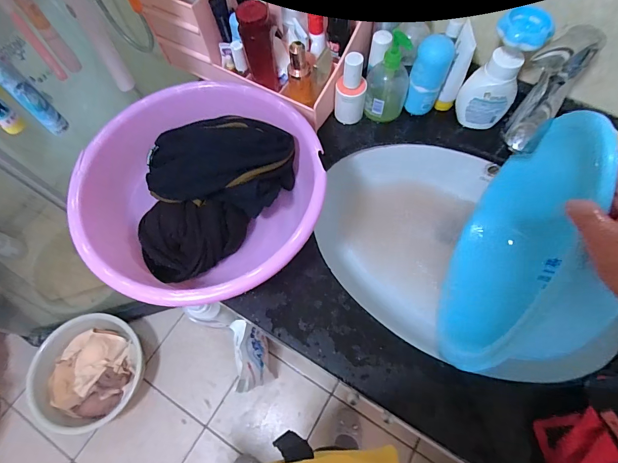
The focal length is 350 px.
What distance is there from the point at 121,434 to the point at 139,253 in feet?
3.195

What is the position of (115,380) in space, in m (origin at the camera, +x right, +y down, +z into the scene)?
(-0.632, 0.488, 1.153)

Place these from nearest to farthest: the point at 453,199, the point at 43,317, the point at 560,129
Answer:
the point at 560,129 < the point at 453,199 < the point at 43,317

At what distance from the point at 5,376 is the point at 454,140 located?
1.581 m

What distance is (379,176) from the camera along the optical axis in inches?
26.84

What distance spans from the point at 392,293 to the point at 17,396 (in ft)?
4.601

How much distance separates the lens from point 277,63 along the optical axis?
58.9 cm

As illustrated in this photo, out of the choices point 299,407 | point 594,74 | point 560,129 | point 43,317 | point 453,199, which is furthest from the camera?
point 43,317

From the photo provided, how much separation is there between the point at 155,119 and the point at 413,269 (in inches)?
19.74

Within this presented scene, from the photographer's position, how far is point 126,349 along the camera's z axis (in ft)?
3.953

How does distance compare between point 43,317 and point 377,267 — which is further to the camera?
point 43,317

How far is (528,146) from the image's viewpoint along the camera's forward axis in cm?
46.4

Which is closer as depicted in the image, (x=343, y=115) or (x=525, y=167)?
(x=525, y=167)

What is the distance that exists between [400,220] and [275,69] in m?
0.356

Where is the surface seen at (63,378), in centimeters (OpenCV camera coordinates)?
(-79.6, 47.9, 114.7)

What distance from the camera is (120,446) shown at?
1140 millimetres

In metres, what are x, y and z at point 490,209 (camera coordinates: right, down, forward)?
(0.298, -0.037, 0.582)

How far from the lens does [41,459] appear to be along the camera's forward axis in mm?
1118

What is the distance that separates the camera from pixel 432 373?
46.1 centimetres

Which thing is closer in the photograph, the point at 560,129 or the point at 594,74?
the point at 560,129

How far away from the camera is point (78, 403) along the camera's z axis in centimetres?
114.2

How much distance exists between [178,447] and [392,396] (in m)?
0.978

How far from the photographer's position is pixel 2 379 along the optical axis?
3.992ft
